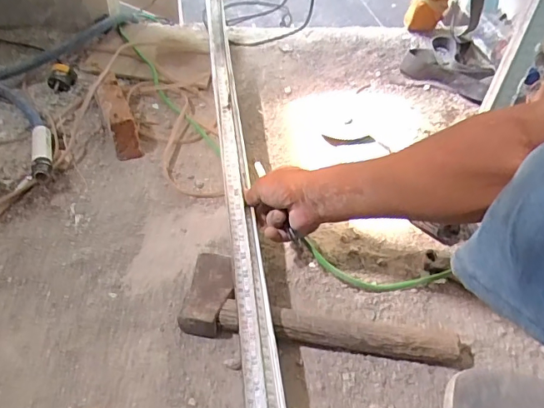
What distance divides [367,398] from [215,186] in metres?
0.362

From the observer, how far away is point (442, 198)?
16.74 inches

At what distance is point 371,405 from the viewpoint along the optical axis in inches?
19.35

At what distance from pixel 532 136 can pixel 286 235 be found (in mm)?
301

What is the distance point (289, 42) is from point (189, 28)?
0.698 ft

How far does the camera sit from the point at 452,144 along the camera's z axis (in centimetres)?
41.9

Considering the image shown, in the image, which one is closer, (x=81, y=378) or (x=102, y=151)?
(x=81, y=378)

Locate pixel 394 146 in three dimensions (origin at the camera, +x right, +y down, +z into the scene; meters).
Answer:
(0.204, -0.095, 0.804)

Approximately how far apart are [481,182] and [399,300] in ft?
0.741

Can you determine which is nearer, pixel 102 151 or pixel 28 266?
pixel 28 266

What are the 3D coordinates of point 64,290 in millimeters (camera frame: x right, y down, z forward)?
(-241, 100, 562)

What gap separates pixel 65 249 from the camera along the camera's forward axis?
0.601 metres

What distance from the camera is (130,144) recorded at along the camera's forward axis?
729mm

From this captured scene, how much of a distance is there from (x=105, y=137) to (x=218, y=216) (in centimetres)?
23.8

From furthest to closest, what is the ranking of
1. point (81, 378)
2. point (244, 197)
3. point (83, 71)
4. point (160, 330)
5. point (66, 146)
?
point (83, 71), point (66, 146), point (244, 197), point (160, 330), point (81, 378)

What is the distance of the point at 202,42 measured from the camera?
0.978m

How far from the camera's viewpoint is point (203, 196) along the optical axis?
69.0 cm

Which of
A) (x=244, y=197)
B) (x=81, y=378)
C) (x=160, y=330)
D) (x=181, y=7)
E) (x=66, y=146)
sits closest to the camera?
(x=81, y=378)

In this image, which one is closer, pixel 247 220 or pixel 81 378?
pixel 81 378

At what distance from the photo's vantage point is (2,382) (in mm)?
479

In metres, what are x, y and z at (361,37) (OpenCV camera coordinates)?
(0.194, -0.364, 1.055)

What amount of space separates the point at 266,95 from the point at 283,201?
41.0 centimetres

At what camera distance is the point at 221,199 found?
69.3cm
